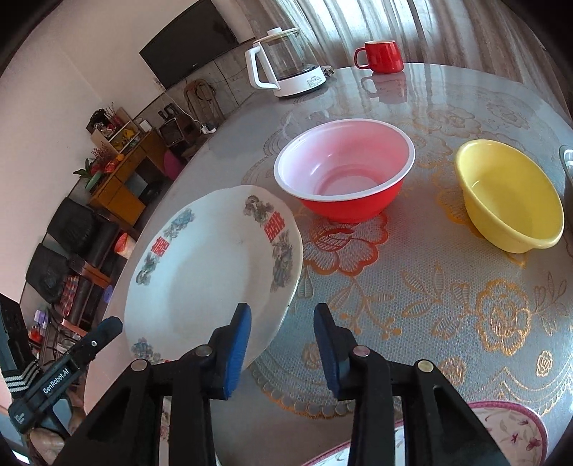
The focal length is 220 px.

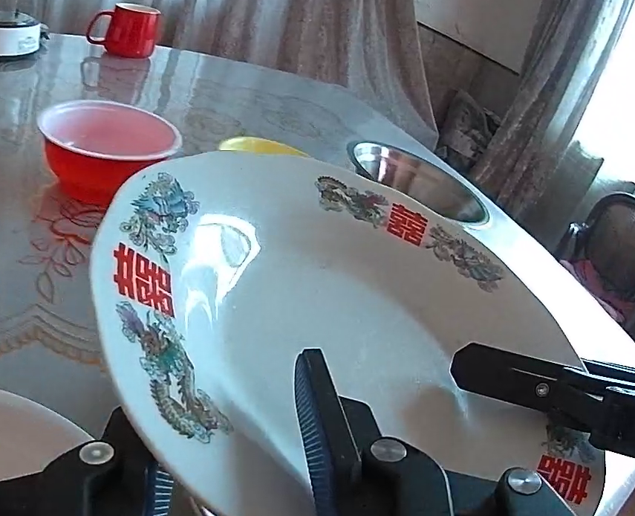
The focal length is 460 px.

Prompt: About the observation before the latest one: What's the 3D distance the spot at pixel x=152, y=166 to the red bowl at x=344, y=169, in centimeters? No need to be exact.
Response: 294

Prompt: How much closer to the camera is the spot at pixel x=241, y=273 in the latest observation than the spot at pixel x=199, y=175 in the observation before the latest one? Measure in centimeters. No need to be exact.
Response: 20

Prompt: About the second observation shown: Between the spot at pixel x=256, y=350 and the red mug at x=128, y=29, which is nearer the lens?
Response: spot at pixel x=256, y=350

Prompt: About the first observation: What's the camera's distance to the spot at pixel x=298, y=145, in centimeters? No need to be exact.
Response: 19

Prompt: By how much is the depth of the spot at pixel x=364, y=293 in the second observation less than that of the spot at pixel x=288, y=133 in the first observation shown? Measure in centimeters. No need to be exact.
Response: 12

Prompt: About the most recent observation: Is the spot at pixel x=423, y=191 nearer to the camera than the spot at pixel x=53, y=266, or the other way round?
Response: spot at pixel x=53, y=266

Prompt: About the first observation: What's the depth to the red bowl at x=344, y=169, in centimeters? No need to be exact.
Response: 21

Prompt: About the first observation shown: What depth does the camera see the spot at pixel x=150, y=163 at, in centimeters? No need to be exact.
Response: 230

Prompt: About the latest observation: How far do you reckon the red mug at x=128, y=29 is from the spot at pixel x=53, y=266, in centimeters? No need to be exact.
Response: 56

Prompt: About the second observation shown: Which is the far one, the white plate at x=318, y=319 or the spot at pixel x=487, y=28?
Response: spot at pixel x=487, y=28

